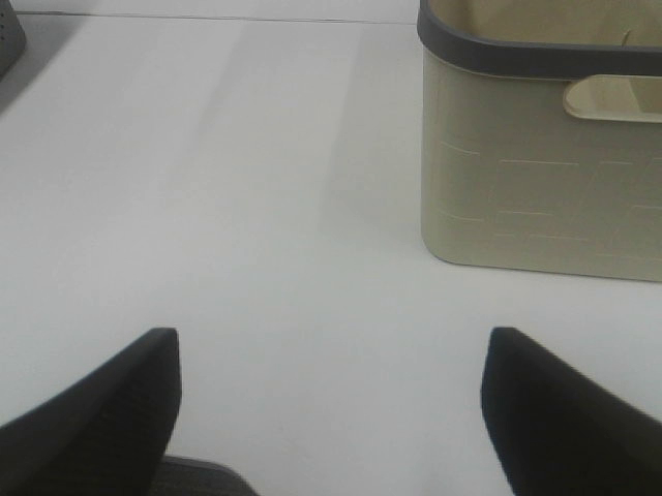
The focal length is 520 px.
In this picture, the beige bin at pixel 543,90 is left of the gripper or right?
Horizontally, the beige bin at pixel 543,90 is offset from the gripper to the right.
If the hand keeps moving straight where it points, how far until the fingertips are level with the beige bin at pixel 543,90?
In the gripper's forward direction, the gap from the tips to the beige bin at pixel 543,90 measures 182 millimetres.
